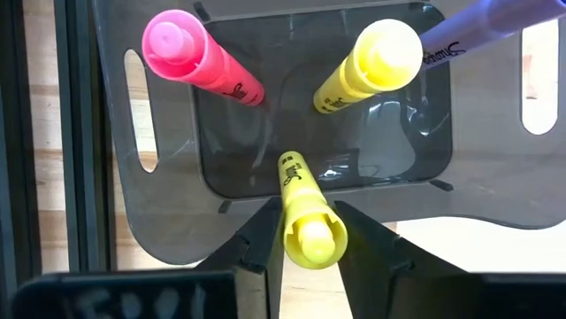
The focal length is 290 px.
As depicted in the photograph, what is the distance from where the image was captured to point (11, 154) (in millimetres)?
181

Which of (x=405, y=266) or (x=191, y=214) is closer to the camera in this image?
(x=405, y=266)

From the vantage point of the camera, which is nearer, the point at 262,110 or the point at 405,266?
the point at 405,266

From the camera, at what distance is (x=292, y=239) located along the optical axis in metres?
0.085

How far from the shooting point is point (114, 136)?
0.120 metres

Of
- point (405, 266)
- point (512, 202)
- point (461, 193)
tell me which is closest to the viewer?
point (405, 266)

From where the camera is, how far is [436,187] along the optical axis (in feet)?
0.639

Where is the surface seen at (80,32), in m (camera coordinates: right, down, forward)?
(-0.124, -0.078, 0.171)

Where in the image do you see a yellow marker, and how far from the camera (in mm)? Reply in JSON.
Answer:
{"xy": [305, 213], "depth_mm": 86}

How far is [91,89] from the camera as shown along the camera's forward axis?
0.175 m

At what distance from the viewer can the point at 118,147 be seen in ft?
0.396

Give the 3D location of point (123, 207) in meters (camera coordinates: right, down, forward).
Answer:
(-0.115, 0.032, 0.202)

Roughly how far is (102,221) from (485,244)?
0.269m

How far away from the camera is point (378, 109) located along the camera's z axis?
0.197m

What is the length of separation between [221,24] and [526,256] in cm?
27.4

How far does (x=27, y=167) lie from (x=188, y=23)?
0.632ft

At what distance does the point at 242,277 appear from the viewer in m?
0.042

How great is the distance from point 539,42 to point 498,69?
32 mm
